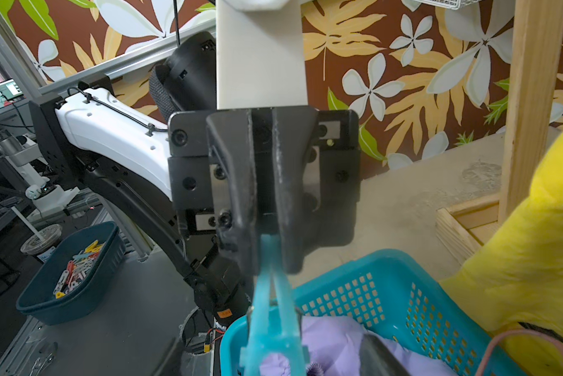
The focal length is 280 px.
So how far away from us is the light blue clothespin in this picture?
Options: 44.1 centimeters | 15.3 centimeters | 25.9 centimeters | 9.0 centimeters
9.0 centimeters
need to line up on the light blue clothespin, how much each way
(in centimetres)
right 0.1 centimeters; up 1.0 centimeters
